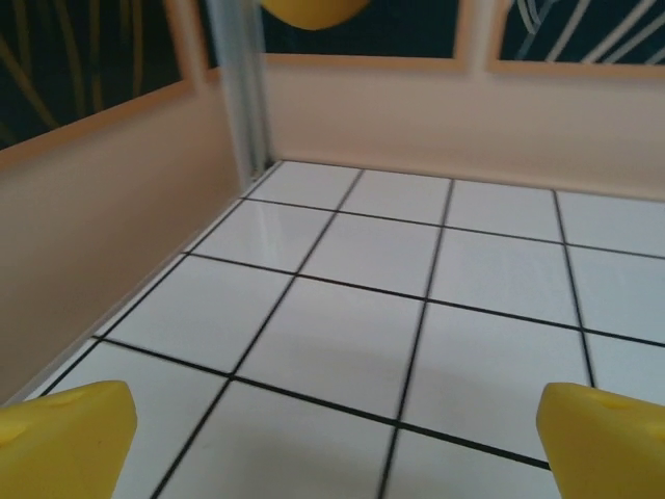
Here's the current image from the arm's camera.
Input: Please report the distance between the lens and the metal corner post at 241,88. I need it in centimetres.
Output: Its depth is about 47.0 centimetres.
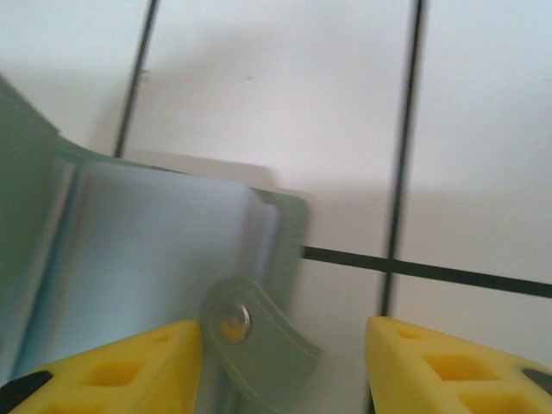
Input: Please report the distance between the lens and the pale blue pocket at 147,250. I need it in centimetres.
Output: Its depth is about 10.3 centimetres.
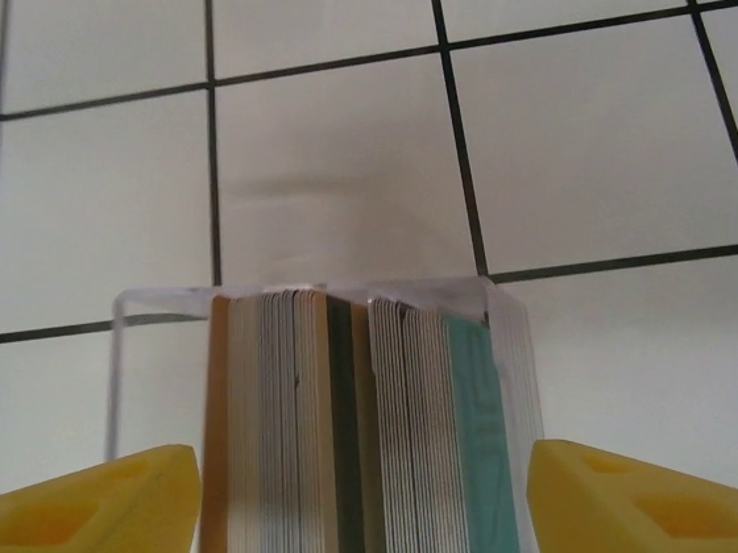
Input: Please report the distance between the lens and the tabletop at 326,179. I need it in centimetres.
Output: Its depth is about 20.6 centimetres.
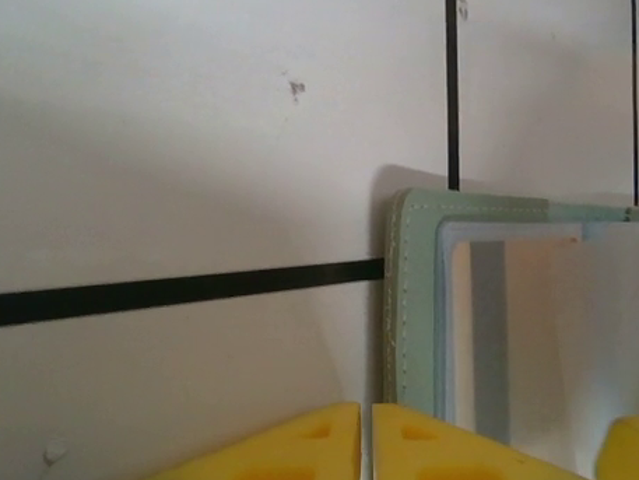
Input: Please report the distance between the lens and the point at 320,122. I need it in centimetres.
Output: Its depth is about 9.5 centimetres.
